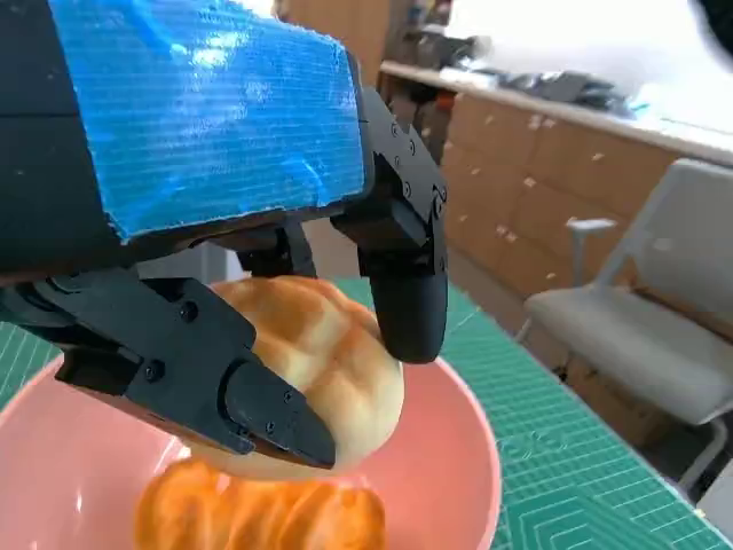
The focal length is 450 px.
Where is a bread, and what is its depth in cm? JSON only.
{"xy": [191, 509], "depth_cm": 18.5}
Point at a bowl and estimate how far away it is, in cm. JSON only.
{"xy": [80, 461], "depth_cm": 19.1}
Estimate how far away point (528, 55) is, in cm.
227.6
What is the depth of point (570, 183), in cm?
174.9
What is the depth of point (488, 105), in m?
2.120
